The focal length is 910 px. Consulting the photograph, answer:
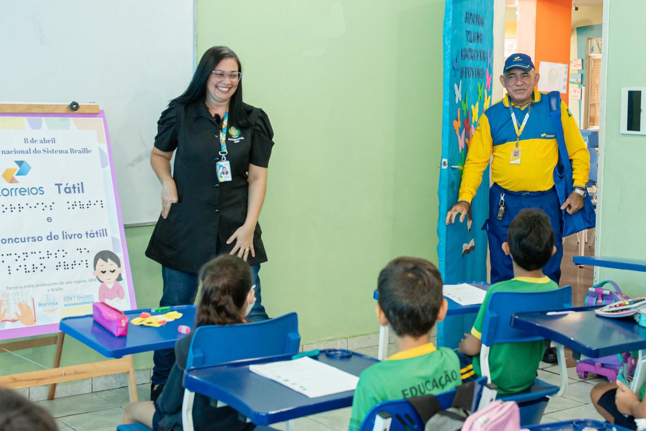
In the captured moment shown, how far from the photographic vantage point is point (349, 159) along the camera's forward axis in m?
5.48

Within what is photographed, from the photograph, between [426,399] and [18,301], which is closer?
[426,399]

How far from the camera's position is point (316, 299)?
17.8ft

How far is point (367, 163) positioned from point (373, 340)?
1122mm

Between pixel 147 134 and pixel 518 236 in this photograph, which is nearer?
pixel 518 236

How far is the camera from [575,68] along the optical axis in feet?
48.6

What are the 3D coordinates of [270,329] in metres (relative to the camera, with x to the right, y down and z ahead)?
(-0.16, 0.35, 2.75)

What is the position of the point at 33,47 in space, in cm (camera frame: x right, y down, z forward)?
(-135, -78, 430)

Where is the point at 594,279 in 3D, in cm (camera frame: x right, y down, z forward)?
(194, 46, 642)

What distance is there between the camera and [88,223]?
13.8ft

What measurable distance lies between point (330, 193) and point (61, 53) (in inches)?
70.0

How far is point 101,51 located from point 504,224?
7.64 ft

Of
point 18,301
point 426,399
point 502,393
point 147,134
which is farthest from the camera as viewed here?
point 147,134

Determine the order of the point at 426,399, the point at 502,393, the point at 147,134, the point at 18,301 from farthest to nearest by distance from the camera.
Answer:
the point at 147,134, the point at 18,301, the point at 502,393, the point at 426,399

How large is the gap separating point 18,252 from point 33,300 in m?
0.22

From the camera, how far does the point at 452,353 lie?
2.25m

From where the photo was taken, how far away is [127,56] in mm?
4570

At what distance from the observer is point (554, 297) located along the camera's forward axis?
10.6 ft

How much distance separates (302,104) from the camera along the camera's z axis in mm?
5246

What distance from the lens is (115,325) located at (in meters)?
3.00

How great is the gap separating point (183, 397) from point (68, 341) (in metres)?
2.08

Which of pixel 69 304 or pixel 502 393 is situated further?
pixel 69 304

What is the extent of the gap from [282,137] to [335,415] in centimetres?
165
